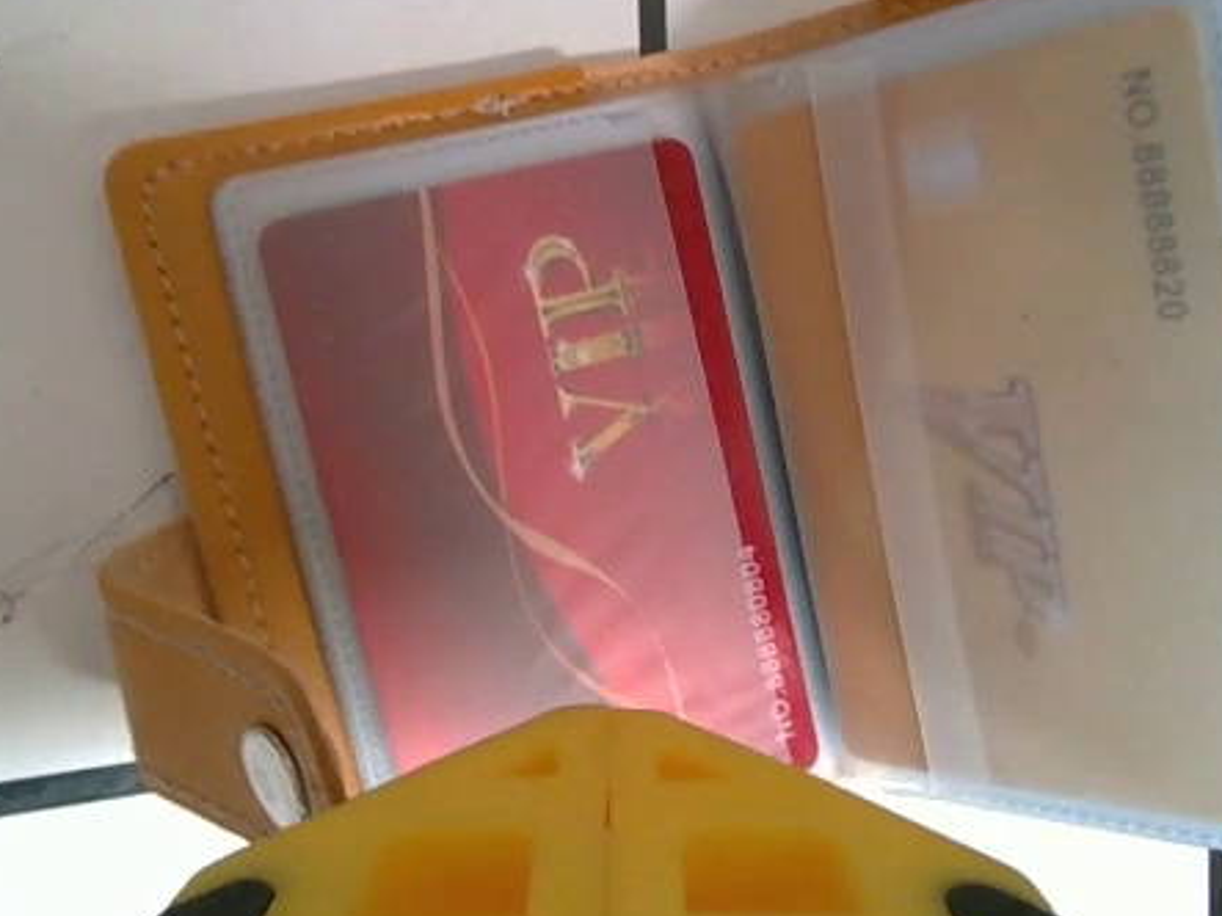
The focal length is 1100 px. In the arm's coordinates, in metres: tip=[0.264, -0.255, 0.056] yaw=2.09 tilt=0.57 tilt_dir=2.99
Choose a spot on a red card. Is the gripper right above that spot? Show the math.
Red card: at (517, 467)
Going straight down, the gripper lands at: (501, 660)
Offset right in the image ~ 0.002 m
Offset up in the image ~ 0.022 m
Image right, in the arm's axes = (cos(yaw), sin(yaw)) = (cos(2.09), sin(2.09)) = (-0.496, 0.868)
Image up, in the arm's axes = (-sin(yaw), cos(yaw)) = (-0.868, -0.496)
Move = offset right * image right + offset up * image up = 0.002 * (-0.496, 0.868) + 0.022 * (-0.868, -0.496) = (-0.020, -0.009) m
New position = tip + move = (0.264, -0.255) + (-0.020, -0.009) = (0.244, -0.264) m
Distance to move = sqrt((-0.020)**2 + (-0.009)**2) = 0.022 m
Lined up (within 0.02 m)? 0.022 >= 0.02, so no
